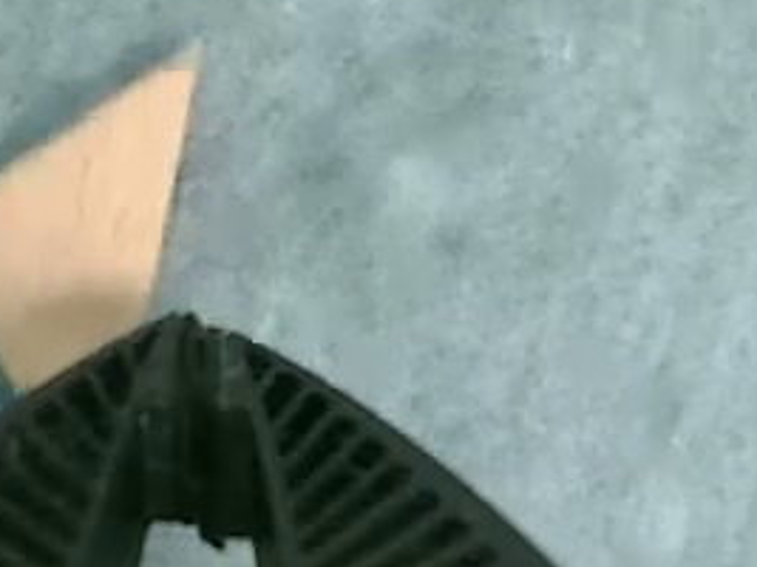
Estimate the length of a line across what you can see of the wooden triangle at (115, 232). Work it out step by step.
True size: about 1.9 cm
Edge pixels: (53, 136), (155, 292)
Apparent size = sqrt((155 - 53)^2 + (292 - 136)^2) = 186 px
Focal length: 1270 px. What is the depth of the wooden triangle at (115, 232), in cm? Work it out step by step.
Distance from the camera = focal length * true size / apparent size = 1270 * 1.9 / 186 = 13.0 cm
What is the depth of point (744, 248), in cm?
14.0
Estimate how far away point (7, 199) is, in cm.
13.0
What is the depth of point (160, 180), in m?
0.131
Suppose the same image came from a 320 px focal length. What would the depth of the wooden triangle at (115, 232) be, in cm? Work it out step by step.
Distance from the camera = focal length * true size / apparent size = 320 * 1.9 / 186 = 3.3 cm
